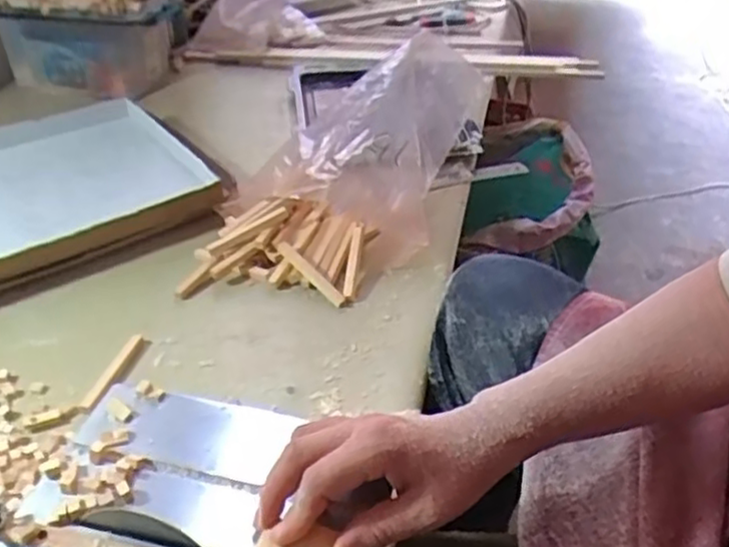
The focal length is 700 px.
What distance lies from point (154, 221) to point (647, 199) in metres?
1.874

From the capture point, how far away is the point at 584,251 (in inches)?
55.59

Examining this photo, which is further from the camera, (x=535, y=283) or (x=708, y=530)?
(x=535, y=283)

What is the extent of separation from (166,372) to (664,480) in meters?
0.442

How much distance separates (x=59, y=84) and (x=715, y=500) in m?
1.249

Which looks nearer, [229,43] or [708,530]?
[708,530]

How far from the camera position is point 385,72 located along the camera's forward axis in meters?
0.949

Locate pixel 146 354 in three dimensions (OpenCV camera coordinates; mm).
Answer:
(-214, 79, 688)

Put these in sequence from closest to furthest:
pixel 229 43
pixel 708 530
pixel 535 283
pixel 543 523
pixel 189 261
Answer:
1. pixel 708 530
2. pixel 543 523
3. pixel 535 283
4. pixel 189 261
5. pixel 229 43

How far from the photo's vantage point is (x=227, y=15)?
1.369 meters

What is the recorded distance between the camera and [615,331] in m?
0.459

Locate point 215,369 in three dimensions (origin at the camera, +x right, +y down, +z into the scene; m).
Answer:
(-0.145, 0.093, 0.680)

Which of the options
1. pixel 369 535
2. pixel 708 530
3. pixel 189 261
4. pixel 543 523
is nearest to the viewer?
pixel 369 535

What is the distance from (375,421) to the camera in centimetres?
41.9

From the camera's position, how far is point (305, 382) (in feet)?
2.177

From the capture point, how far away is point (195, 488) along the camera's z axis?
468 mm

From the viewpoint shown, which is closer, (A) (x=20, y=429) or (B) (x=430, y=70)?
(A) (x=20, y=429)

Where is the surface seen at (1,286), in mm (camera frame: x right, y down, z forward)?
(-392, 14, 756)

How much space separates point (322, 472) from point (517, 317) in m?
0.257

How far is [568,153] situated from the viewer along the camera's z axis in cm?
130.8

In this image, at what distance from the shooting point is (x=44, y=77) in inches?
49.65

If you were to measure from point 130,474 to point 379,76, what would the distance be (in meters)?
0.651

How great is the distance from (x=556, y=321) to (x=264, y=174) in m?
0.446
